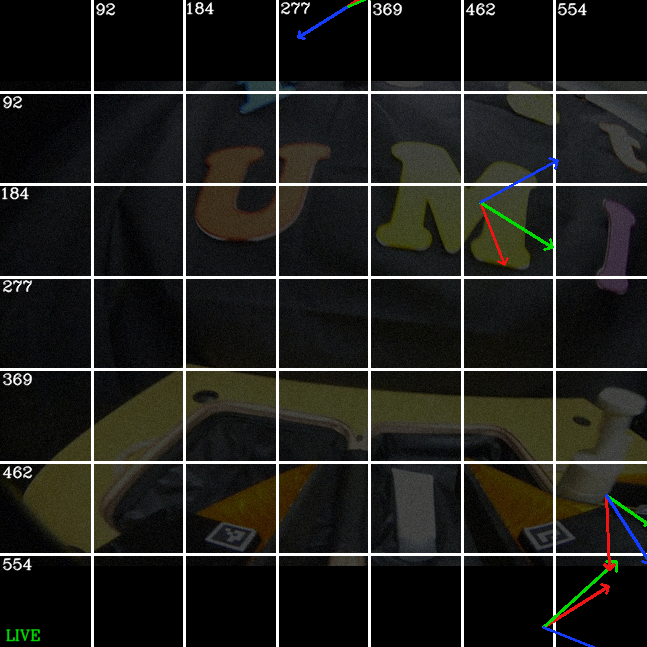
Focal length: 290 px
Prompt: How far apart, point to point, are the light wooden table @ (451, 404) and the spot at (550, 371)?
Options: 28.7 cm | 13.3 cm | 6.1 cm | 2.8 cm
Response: 28.7 cm

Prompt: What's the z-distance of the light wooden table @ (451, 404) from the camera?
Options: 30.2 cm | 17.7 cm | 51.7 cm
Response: 51.7 cm

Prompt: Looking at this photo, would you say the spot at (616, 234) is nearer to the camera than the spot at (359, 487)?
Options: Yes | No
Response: No

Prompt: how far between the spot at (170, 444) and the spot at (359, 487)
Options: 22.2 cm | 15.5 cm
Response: 22.2 cm

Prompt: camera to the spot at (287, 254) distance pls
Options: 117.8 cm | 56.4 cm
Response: 56.4 cm

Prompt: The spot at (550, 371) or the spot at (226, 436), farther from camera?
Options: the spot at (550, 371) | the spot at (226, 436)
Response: the spot at (550, 371)

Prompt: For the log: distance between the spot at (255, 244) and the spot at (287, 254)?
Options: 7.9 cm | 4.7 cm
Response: 7.9 cm

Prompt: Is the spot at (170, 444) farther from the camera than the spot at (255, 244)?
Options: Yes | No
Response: No

